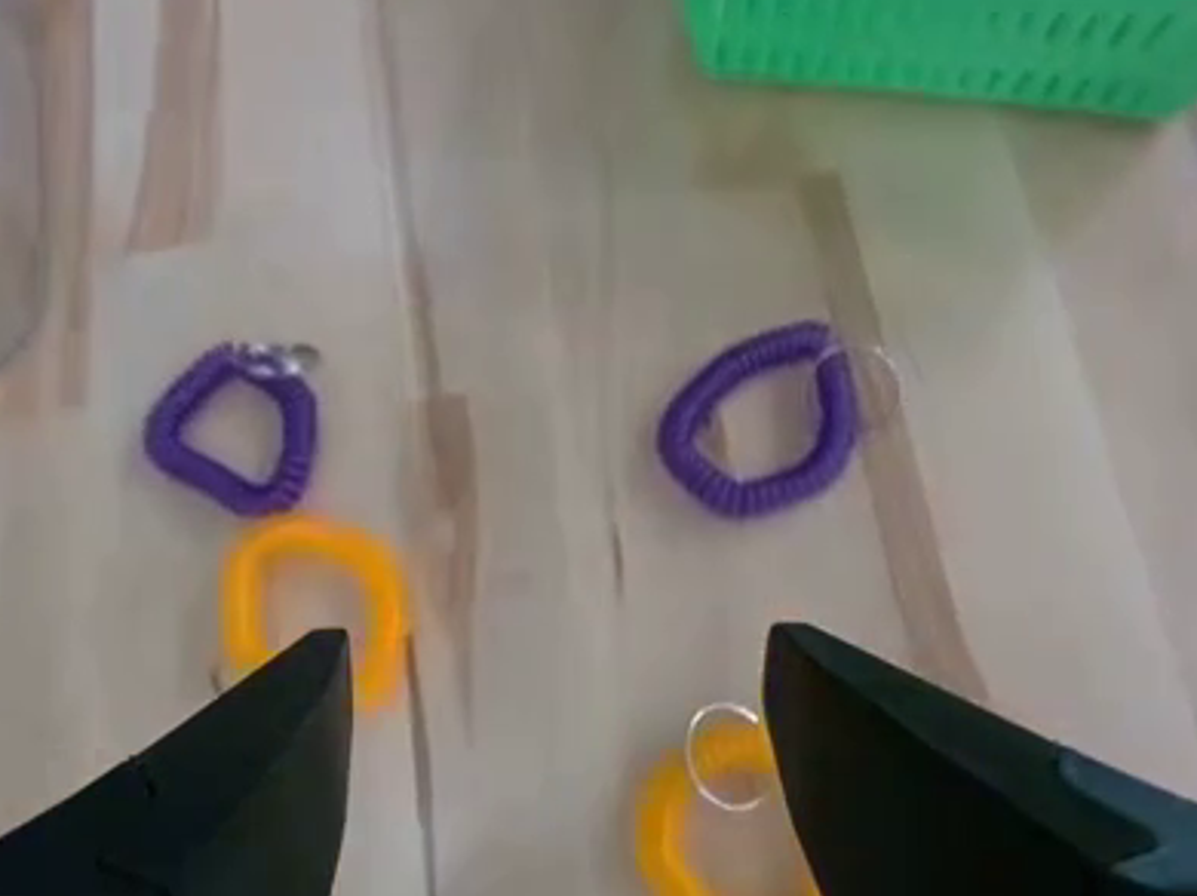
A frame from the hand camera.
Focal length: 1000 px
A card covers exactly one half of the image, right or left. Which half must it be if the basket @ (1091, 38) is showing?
Left.
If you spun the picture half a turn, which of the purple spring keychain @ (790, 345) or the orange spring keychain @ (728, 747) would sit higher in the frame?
The orange spring keychain.
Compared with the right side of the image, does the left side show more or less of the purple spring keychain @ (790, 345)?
Less.
